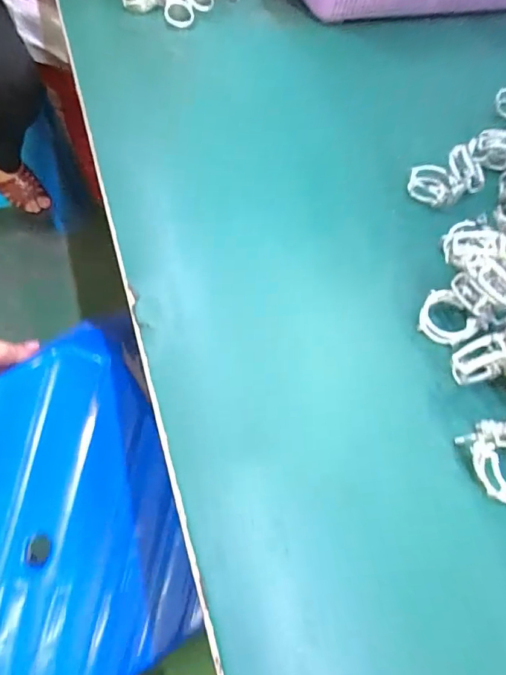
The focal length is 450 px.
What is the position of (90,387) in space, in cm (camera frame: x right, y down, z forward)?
(-14.2, 4.4, 38.9)

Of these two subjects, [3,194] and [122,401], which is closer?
[122,401]

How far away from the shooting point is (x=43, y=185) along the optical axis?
1.028m

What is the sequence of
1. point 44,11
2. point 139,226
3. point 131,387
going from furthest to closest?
point 44,11
point 139,226
point 131,387

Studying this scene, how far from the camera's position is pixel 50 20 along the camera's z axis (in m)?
0.750

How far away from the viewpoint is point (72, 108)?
0.853m

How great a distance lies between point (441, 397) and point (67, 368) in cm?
30.4

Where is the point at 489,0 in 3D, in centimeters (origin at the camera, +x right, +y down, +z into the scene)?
(21.6, -30.7, 40.6)

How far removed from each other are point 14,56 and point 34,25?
0.079m

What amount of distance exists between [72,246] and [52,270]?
96mm

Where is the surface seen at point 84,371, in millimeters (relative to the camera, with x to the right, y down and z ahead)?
(-145, 29, 384)

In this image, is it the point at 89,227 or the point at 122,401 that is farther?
the point at 89,227

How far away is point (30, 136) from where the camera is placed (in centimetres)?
93.4

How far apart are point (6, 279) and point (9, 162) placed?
31.9 centimetres

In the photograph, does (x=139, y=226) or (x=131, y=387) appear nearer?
(x=131, y=387)

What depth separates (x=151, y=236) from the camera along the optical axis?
635 mm

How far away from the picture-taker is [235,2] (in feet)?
1.287

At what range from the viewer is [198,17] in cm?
35.9

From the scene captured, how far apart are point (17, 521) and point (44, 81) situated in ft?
2.596

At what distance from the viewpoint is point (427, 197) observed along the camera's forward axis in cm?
25.8

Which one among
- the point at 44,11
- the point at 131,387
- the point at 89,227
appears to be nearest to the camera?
the point at 131,387

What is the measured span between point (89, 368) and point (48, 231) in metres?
0.855

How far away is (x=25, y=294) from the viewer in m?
1.187
